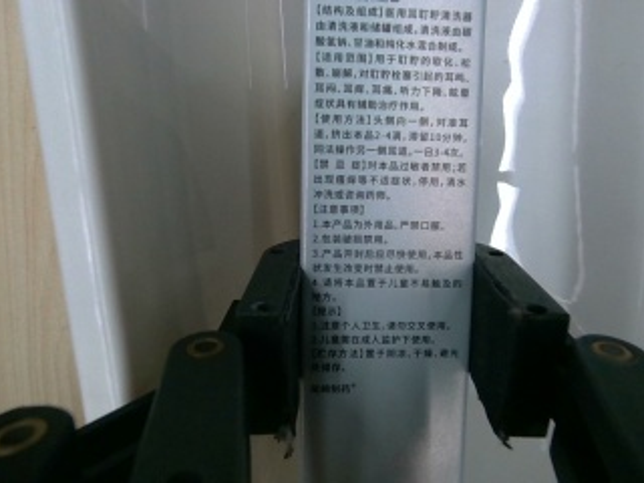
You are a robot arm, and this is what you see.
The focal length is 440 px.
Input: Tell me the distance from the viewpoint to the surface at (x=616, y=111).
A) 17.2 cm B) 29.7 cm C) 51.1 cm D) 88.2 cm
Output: A) 17.2 cm
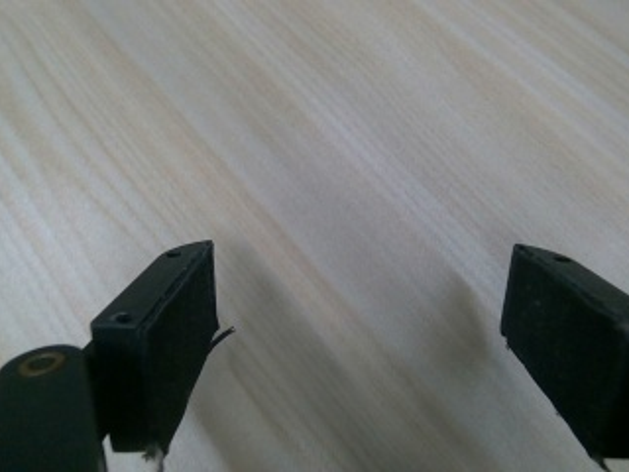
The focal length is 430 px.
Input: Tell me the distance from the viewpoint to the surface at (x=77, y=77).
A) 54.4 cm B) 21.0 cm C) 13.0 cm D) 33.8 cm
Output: C) 13.0 cm
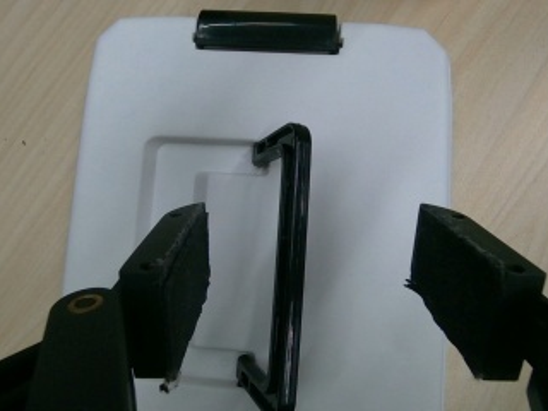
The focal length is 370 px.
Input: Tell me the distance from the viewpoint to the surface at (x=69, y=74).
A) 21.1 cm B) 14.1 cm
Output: A) 21.1 cm
